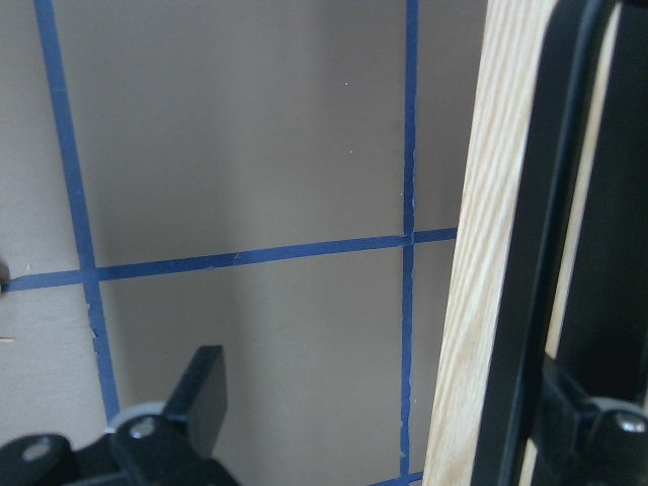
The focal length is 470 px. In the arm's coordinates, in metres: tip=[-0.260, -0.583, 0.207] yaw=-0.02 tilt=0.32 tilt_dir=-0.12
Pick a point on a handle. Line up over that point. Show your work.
Handle: at (547, 243)
Spot straight below the gripper: (266, 232)
Offset right in the image ~ 0.032 m
Offset up in the image ~ 0.047 m (as if seen from straight overhead; perspective puts the point's pixel below the landing spot)
Image right, in the arm's axes = (cos(yaw), sin(yaw)) = (cos(-0.02), sin(-0.02)) = (1.000, -0.020)
Image up, in the arm's axes = (-sin(yaw), cos(yaw)) = (0.020, 1.000)
Move = offset right * image right + offset up * image up = 0.032 * (1.000, -0.020) + 0.047 * (0.020, 1.000) = (0.033, 0.046) m
New position = tip + move = (-0.260, -0.583) + (0.033, 0.046) = (-0.227, -0.537) m
Distance to move = sqrt(0.033**2 + 0.046**2) = 0.057 m
Lined up to begin with (within 0.02 m)? 0.057 >= 0.02, so no
